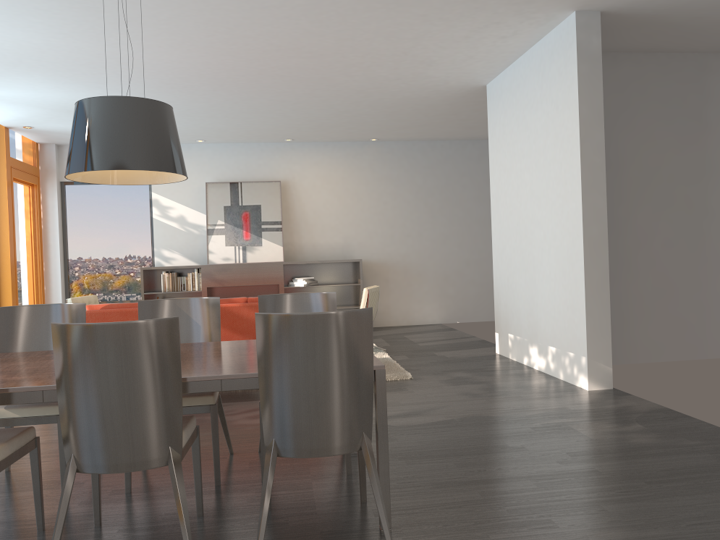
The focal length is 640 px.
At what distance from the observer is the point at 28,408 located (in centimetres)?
328

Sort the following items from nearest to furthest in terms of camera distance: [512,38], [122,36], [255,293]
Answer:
[122,36]
[512,38]
[255,293]

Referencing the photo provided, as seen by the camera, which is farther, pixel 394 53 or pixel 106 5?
pixel 394 53

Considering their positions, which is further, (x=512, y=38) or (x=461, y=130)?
(x=461, y=130)

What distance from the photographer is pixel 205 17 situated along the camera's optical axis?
16.9 ft

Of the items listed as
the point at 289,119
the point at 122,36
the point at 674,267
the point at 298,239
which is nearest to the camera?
the point at 122,36

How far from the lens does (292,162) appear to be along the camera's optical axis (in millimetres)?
10684

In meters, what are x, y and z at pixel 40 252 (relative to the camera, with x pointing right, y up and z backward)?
(-4.93, 0.26, -9.93)

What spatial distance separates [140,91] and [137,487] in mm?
5141

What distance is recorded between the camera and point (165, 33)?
5.47 meters

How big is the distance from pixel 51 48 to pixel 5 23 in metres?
0.61

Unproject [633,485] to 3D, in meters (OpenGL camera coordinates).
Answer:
(1.35, -1.06, -3.16)

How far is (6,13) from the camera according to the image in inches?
194

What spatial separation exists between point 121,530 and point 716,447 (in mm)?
3225

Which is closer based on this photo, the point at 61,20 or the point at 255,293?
the point at 61,20

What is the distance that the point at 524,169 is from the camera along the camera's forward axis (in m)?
6.49

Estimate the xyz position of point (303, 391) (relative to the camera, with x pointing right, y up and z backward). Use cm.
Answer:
(-22, -47, -250)

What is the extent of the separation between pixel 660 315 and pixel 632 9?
3018 mm

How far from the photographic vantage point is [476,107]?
8628mm

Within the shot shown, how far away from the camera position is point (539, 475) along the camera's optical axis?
3.34 m

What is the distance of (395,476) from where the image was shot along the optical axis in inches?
135

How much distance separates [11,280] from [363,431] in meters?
7.80

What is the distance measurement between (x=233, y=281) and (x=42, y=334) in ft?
20.1
